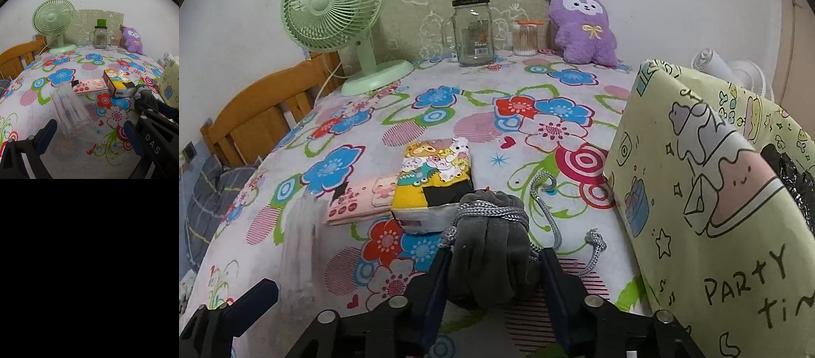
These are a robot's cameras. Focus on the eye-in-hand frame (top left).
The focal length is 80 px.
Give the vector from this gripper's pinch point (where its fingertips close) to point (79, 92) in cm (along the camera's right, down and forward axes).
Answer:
(-2.0, -3.9, 3.7)

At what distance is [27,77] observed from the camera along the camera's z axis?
0.238 m

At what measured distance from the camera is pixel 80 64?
0.914ft

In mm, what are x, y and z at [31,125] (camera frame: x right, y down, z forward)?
(-104, 61, 114)

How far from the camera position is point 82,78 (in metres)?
0.216

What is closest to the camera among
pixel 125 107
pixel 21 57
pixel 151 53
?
pixel 125 107

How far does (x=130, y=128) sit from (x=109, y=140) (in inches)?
1.61

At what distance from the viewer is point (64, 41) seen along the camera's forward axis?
1.739 feet

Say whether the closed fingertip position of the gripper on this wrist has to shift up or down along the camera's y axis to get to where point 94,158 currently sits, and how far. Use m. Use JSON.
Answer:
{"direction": "down", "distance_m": 0.043}

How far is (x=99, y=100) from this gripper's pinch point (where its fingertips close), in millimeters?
43

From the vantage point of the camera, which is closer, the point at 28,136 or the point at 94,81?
the point at 28,136

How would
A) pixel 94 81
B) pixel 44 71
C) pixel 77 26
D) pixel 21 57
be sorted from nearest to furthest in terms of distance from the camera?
pixel 94 81 → pixel 44 71 → pixel 77 26 → pixel 21 57

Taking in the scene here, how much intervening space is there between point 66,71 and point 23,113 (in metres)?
0.170

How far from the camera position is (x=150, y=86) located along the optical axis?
0.638 ft

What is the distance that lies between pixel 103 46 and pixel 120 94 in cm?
39.1

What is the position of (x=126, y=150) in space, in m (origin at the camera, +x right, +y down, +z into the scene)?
(0.051, 0.083, 0.086)

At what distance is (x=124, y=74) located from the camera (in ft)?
0.605

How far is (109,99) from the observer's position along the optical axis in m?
0.159

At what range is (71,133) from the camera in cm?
10.6

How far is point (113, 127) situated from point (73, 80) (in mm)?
132

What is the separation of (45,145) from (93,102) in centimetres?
10.9

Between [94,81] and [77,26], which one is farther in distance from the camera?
[77,26]

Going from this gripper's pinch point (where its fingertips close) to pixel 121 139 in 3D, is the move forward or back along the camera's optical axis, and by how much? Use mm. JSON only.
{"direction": "back", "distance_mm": 27}

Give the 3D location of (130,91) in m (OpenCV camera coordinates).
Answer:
(0.079, 0.003, 0.149)

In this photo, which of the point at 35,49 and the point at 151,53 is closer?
the point at 35,49

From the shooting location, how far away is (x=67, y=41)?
1.752ft

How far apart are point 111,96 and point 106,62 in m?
0.174
